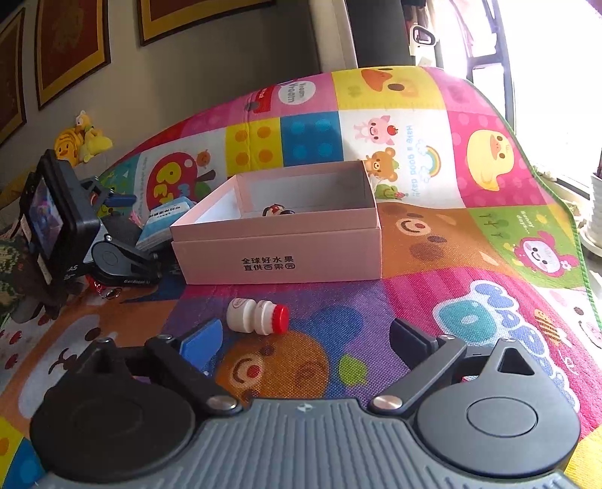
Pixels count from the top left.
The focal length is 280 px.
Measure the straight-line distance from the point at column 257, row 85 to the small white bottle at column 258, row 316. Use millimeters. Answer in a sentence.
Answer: As the crow flies, the point at column 257, row 85 to the small white bottle at column 258, row 316 is 1235 mm.
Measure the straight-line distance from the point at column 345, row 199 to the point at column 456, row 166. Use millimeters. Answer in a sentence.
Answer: As the crow flies, the point at column 345, row 199 to the point at column 456, row 166 is 219 mm.
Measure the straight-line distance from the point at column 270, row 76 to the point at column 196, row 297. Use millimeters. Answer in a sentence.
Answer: As the crow flies, the point at column 270, row 76 to the point at column 196, row 297 is 1184 mm.
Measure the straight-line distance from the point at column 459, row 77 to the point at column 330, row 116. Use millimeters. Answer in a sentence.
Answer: As the crow flies, the point at column 459, row 77 to the point at column 330, row 116 is 303 mm.
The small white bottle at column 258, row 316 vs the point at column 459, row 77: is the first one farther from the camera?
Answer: No
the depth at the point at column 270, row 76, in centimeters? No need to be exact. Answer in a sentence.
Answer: The point at column 270, row 76 lies at roughly 109 cm from the camera.
